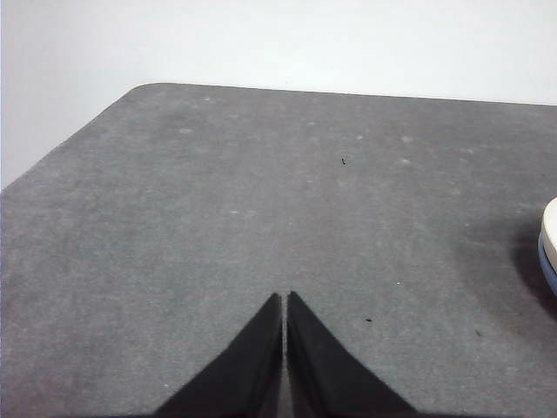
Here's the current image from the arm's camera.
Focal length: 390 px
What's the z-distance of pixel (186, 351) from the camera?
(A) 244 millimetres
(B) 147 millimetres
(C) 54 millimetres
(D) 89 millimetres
A
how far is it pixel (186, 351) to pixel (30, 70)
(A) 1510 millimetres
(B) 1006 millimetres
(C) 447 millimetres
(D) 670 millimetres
D
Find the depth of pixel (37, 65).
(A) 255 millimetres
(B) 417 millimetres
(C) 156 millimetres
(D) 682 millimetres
D
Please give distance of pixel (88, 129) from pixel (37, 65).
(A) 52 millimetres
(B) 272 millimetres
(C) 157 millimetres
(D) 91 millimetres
B
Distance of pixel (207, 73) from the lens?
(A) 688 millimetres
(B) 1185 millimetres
A
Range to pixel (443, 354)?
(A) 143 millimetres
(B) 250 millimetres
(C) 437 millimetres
B
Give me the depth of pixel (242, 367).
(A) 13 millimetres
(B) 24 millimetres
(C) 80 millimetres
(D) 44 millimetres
C
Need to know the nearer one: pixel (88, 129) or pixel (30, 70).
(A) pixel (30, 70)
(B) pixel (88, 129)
B
